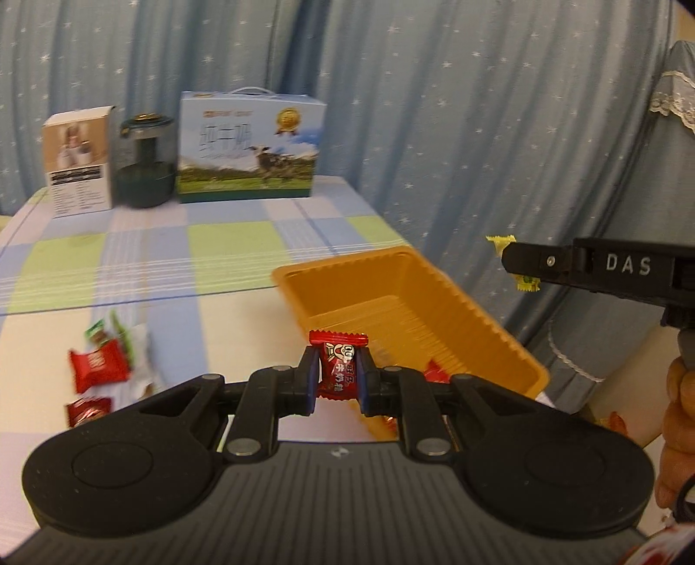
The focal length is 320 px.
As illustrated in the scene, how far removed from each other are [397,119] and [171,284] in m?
0.689

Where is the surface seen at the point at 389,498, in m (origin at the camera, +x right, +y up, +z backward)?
(0.009, -0.039, -0.046)

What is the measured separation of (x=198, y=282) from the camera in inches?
15.95

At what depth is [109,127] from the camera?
418 millimetres

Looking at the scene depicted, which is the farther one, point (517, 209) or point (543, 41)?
point (517, 209)

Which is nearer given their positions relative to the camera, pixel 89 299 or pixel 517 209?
pixel 89 299

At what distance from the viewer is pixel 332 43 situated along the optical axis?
61.6 centimetres

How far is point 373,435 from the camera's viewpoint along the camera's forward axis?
0.935 feet

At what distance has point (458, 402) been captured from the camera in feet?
0.281

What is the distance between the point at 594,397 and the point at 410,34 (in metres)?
1.480

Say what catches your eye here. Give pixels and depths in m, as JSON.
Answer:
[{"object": "dark green jar", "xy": [146, 165], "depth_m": 0.488}, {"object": "small white box", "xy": [81, 161], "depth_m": 0.415}, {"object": "blue milk carton box", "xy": [250, 148], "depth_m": 0.562}, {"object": "red wrapped candy", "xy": [339, 376], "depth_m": 0.136}, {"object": "orange plastic tray", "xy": [391, 300], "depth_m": 0.459}]

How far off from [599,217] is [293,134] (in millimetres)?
1155

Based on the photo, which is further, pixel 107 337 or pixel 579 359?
pixel 579 359

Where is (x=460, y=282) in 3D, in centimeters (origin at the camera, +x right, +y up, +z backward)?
(47.9, -2.6, -122.7)

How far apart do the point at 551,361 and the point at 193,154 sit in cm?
135.6

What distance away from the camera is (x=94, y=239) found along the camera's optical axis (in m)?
0.419

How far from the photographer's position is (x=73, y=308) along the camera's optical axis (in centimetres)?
31.0

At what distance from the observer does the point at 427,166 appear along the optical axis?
2.852ft
